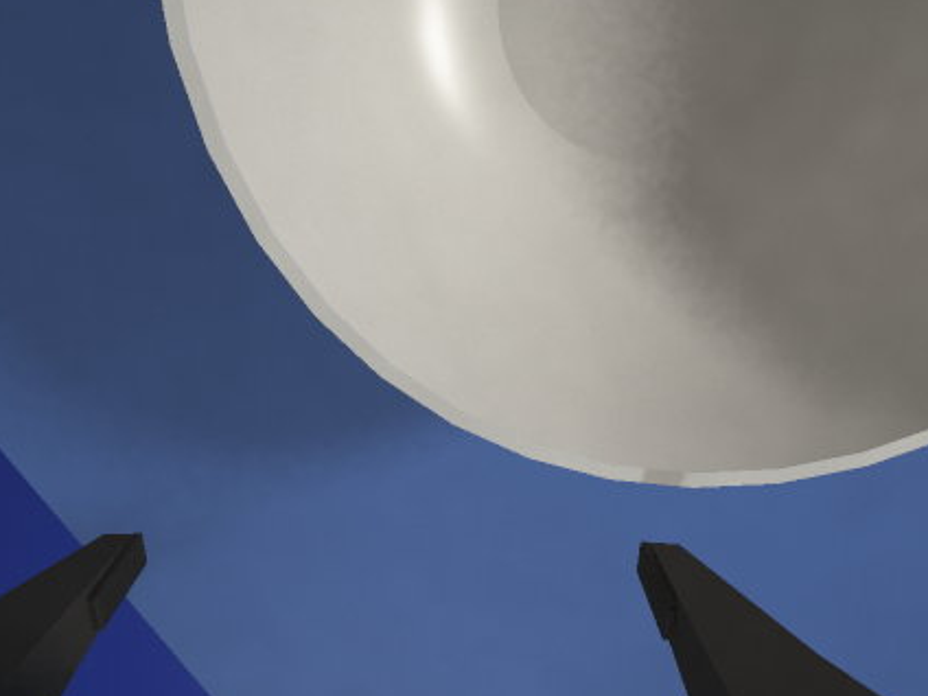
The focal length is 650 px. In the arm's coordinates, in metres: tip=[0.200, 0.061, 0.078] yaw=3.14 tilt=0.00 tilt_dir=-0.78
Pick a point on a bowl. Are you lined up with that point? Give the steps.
Bowl: pixel (622, 163)
Spot straight below the gripper: (414, 386)
Error right in the image ≈ 0.050 m
Error up in the image ≈ 0.061 m
Image right, in the arm's axes = (cos(yaw), sin(yaw)) = (cos(3.14), sin(3.14)) = (-1.000, 0.002)
Image up, in the arm's axes = (-sin(yaw), cos(yaw)) = (-0.002, -1.000)
Move = error right · image right + error up · image up = 0.050 · (-1.000, 0.002) + 0.061 · (-0.002, -1.000) = (-0.050, -0.061) m
New position = tip + move = (0.200, 0.061) + (-0.050, -0.061) = (0.150, 0.000) m
Length of the move = √((-0.050)² + (-0.061)²) = 0.079 m
Lined up (within 0.02 m)? 0.079 ≥ 0.02, so no
